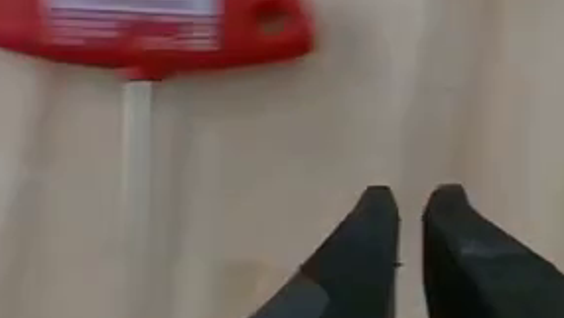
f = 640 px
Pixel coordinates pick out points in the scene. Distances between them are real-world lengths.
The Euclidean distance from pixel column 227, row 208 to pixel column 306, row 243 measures 0.021 metres.
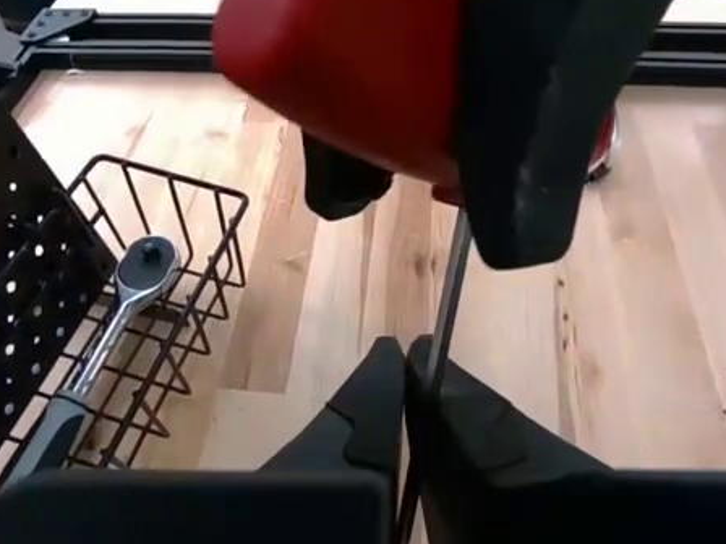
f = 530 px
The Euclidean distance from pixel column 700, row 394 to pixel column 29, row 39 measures 0.672 metres.
